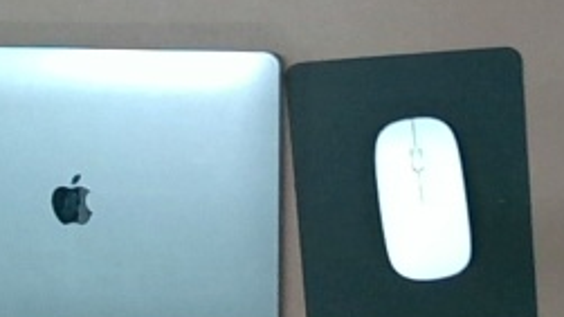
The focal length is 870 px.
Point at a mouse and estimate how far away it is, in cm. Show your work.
Pixel: (419, 156)
Opposite edges: (412, 117), (432, 280)
Apparent size = sqrt((432 - 412)^2 + (280 - 117)^2) = 164 px
Actual size: about 11.4 cm
Distance = focal length * actual size / apparent size = 870 * 11.4 / 164 = 60.5 cm
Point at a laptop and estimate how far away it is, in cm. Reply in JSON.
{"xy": [68, 194], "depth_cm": 62.6}
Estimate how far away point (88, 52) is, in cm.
61.4
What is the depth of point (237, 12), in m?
0.612
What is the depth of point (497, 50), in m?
0.598
